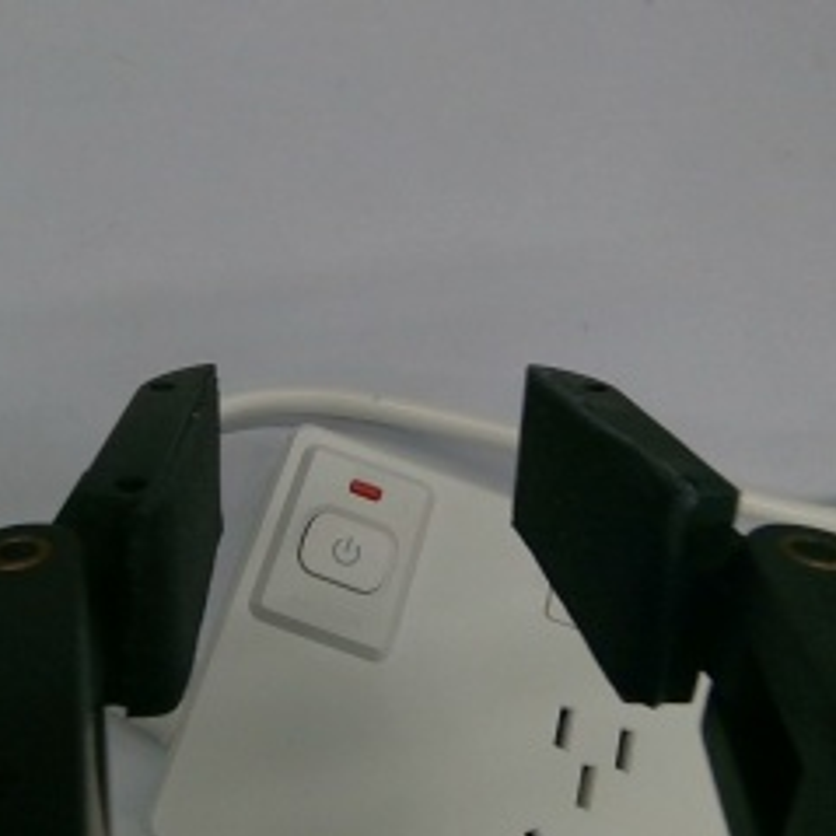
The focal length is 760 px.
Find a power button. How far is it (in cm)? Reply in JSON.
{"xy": [348, 550], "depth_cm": 15.5}
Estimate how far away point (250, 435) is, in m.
0.191
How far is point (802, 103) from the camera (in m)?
0.258
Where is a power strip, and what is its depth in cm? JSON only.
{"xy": [404, 711], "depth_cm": 14.7}
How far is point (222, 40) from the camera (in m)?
0.235
